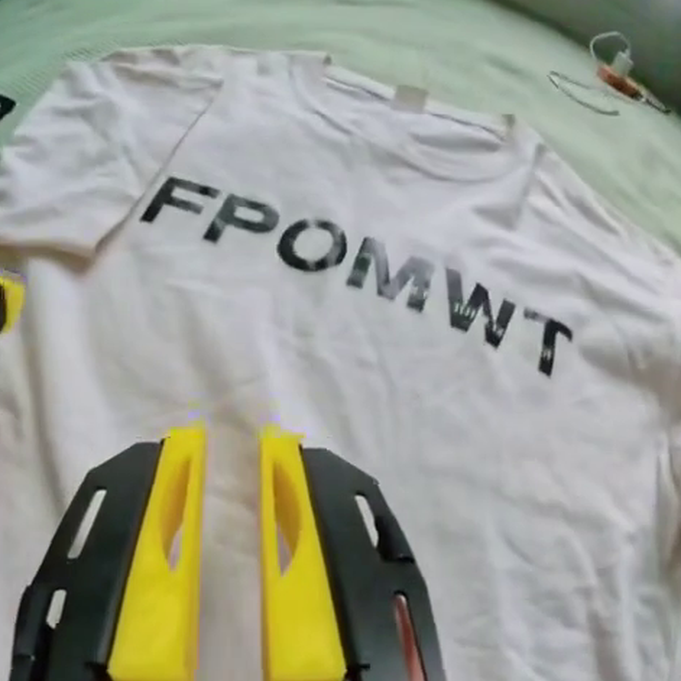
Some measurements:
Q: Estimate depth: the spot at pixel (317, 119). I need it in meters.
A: 0.285 meters
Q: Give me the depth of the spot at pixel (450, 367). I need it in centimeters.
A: 20.7 centimeters
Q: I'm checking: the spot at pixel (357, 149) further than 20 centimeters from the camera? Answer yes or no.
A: Yes
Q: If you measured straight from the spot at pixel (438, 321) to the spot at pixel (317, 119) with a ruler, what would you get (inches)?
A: 7.0 inches
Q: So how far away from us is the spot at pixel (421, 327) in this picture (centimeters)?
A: 21.5 centimeters
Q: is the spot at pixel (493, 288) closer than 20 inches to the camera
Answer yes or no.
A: Yes
